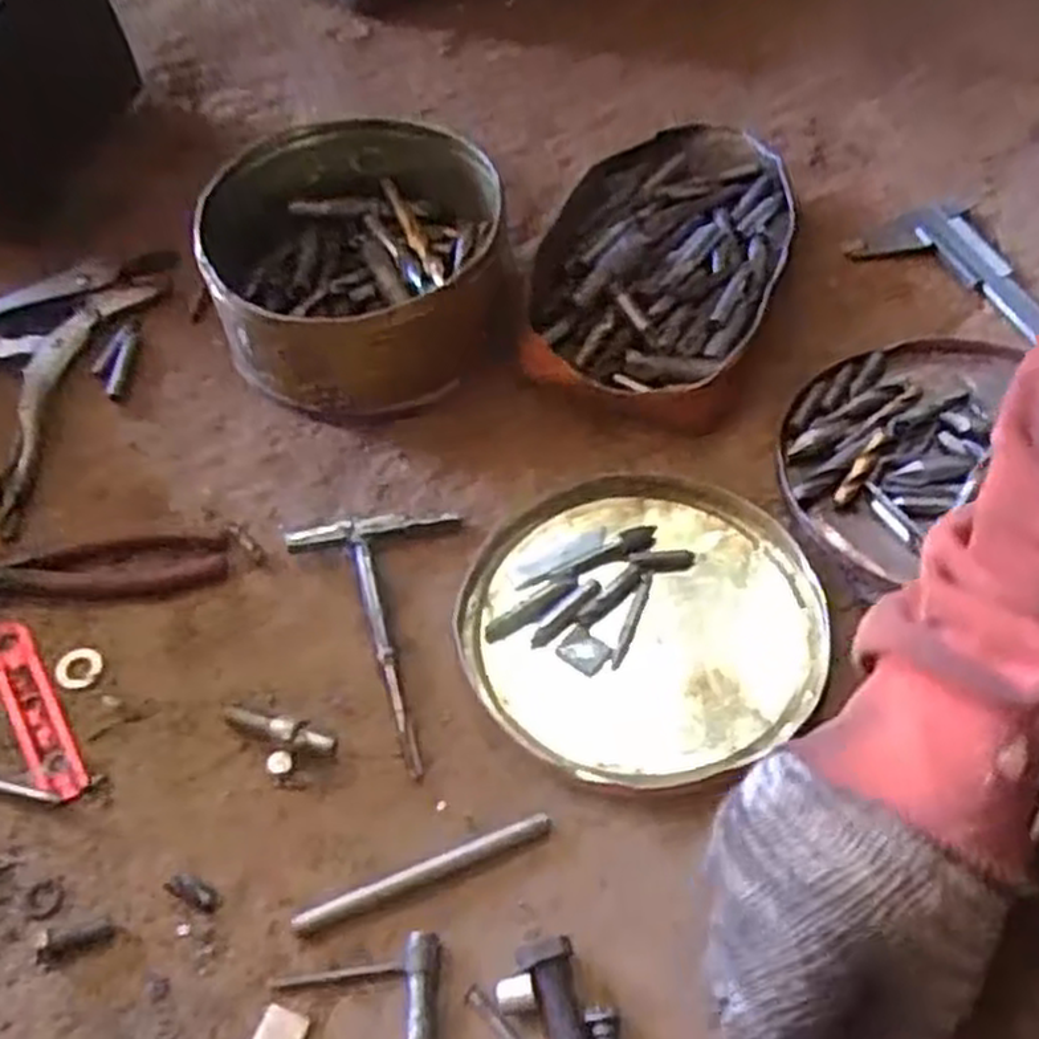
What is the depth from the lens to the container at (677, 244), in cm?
68.2
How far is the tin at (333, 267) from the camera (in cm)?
63.9
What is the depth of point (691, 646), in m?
0.53
